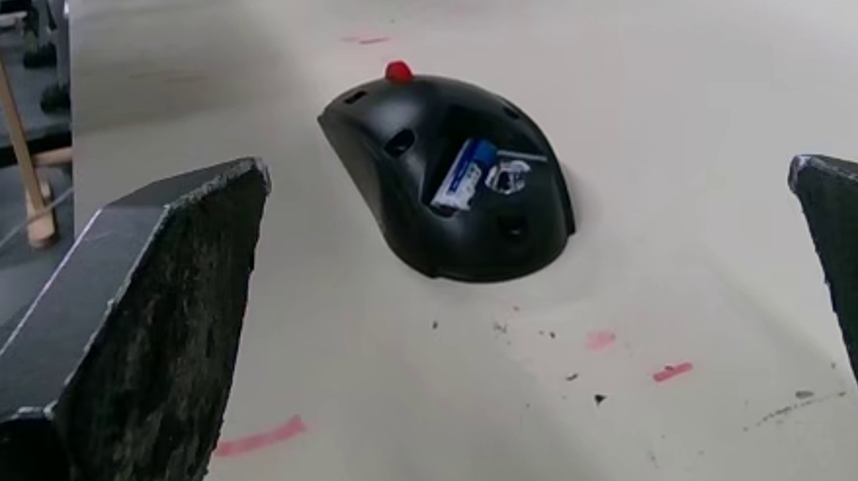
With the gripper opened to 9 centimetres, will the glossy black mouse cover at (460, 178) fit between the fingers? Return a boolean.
True
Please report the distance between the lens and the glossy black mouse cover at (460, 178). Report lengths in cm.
22.7 centimetres.
